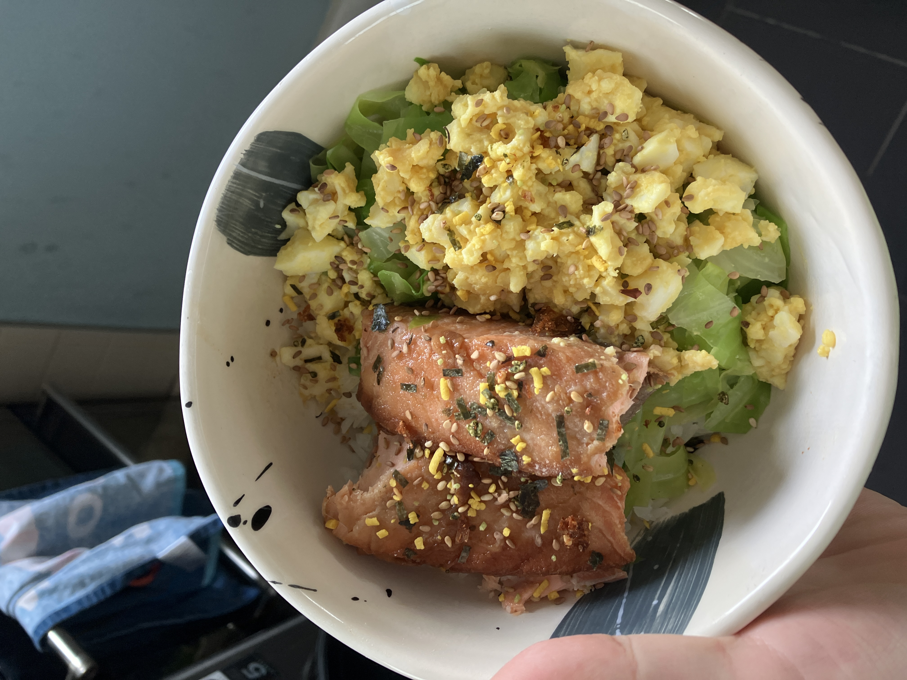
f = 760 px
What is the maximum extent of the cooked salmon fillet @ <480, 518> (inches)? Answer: 2.8
